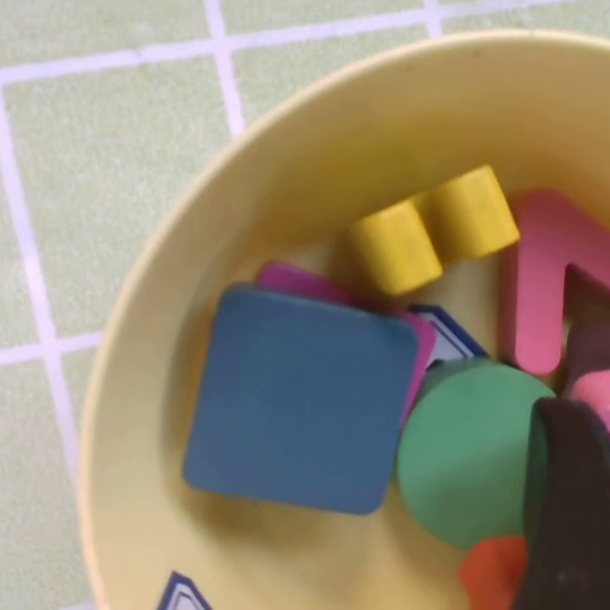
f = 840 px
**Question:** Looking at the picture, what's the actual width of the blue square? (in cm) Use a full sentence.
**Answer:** From the image, the width of the blue square is estimated at 3.1 centimeters.

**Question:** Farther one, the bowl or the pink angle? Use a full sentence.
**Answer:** Between the bowl and the pink angle, the more distant from the lens is the pink angle.

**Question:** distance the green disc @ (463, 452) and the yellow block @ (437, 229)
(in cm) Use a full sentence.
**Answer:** The actual distance between the green disc and the yellow block is close to 4.1 centimeters.

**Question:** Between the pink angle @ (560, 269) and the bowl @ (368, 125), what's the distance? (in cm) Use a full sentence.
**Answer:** In the real scene, the pink angle and the bowl are separated by 4.7 centimeters, point to point.

